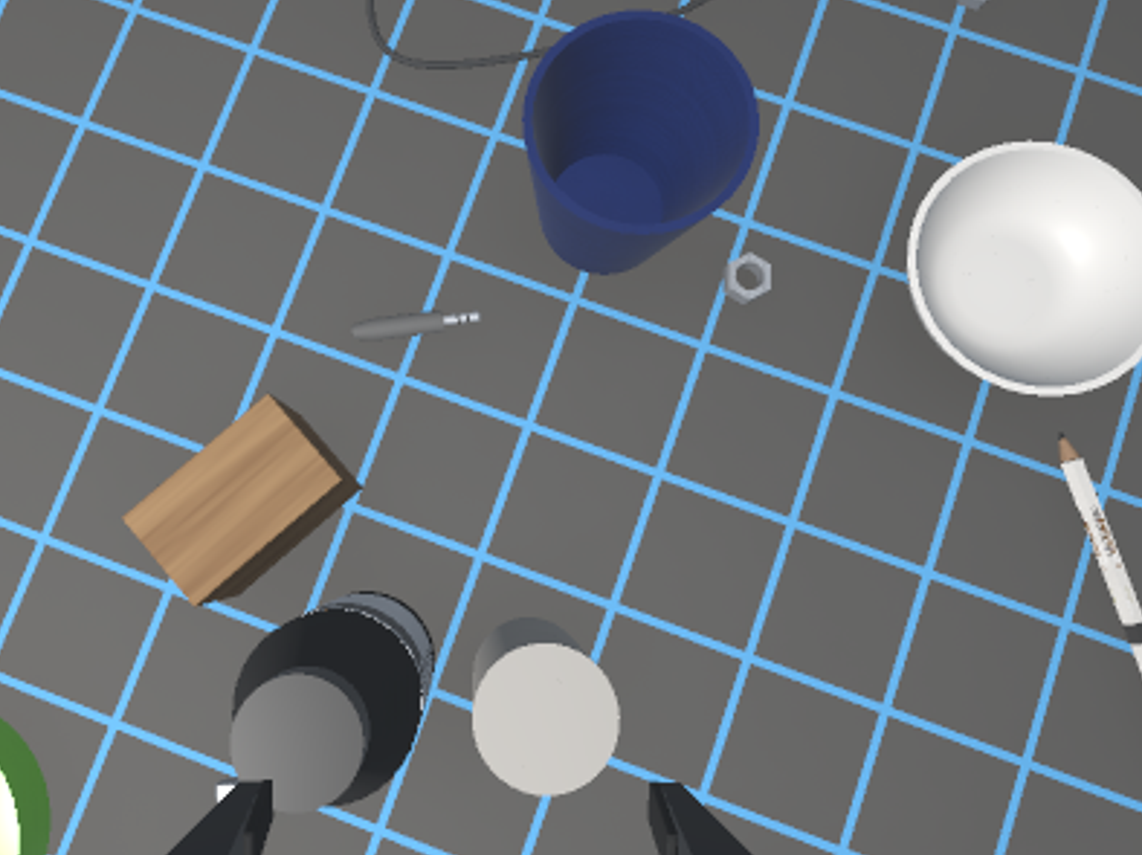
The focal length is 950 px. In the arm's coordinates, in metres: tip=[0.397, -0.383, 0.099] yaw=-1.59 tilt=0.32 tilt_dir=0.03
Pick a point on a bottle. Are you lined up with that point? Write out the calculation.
Bottle: pixel (323, 711)
Spot straight below the gripper: (468, 669)
Error right in the picture ≈ -0.031 m
Error up in the picture ≈ 0.009 m (as if seen from straight overhead; perspective puts the point's pixel below the landing spot)
Picture right, in the arm's axes = (cos(yaw), sin(yaw)) = (cos(-1.59), sin(-1.59)) = (-0.019, -1.000)
Picture up, in the arm's axes = (-sin(yaw), cos(yaw)) = (1.000, -0.019)
Move = error right × picture right + error up × picture up = -0.031 × (-0.019, -1.000) + 0.009 × (1.000, -0.019) = (0.010, 0.031) m
Goal = tip + move = (0.397, -0.383) + (0.010, 0.031) = (0.407, -0.352) m
Length of the move = √(0.010² + 0.031²) = 0.033 m
Lined up (within 0.02 m)? 0.033 ≥ 0.02, so no
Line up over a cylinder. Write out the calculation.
Cylinder: pixel (540, 708)
Spot straight below the gripper: (468, 669)
Error right in the picture ≈ 0.021 m
Error up in the picture ≈ 0.000 m
Picture right, in the arm's axes = (cos(yaw), sin(yaw)) = (cos(-1.59), sin(-1.59)) = (-0.019, -1.000)
Picture up, in the arm's axes = (-sin(yaw), cos(yaw)) = (1.000, -0.019)
Move = error right × picture right + error up × picture up = 0.021 × (-0.019, -1.000) + 0.000 × (1.000, -0.019) = (0.000, -0.021) m
Goal = tip + move = (0.397, -0.383) + (0.000, -0.021) = (0.397, -0.404) m
Length of the move = √(0.000² + (-0.021)²) = 0.021 m
Already lined up (within 0.02 m)? 0.021 ≥ 0.02, so no
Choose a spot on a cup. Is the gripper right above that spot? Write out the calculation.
Cup: pixel (636, 137)
Spot straight below the gripper: (468, 669)
Error right in the picture ≈ 0.063 m
Error up in the picture ≈ 0.195 m
Picture right, in the arm's axes = (cos(yaw), sin(yaw)) = (cos(-1.59), sin(-1.59)) = (-0.019, -1.000)
Picture up, in the arm's axes = (-sin(yaw), cos(yaw)) = (1.000, -0.019)
Move = error right × picture right + error up × picture up = 0.063 × (-0.019, -1.000) + 0.195 × (1.000, -0.019) = (0.194, -0.067) m
Goal = tip + move = (0.397, -0.383) + (0.194, -0.067) = (0.591, -0.450) m
Length of the move = √(0.194² + (-0.067)²) = 0.205 m
Lined up (within 0.02 m)? 0.205 ≥ 0.02, so no
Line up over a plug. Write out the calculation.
Plug: pixel (410, 326)
Spot straight below the gripper: (468, 669)
Error right in the picture ≈ -0.021 m
Error up in the picture ≈ 0.127 m
Picture right, in the arm's axes = (cos(yaw), sin(yaw)) = (cos(-1.59), sin(-1.59)) = (-0.019, -1.000)
Picture up, in the arm's axes = (-sin(yaw), cos(yaw)) = (1.000, -0.019)
Move = error right × picture right + error up × picture up = -0.021 × (-0.019, -1.000) + 0.127 × (1.000, -0.019) = (0.127, 0.019) m
Goal = tip + move = (0.397, -0.383) + (0.127, 0.019) = (0.524, -0.364) m
Length of the move = √(0.127² + 0.019²) = 0.128 m
Already lined up (within 0.02 m)? 0.128 ≥ 0.02, so no
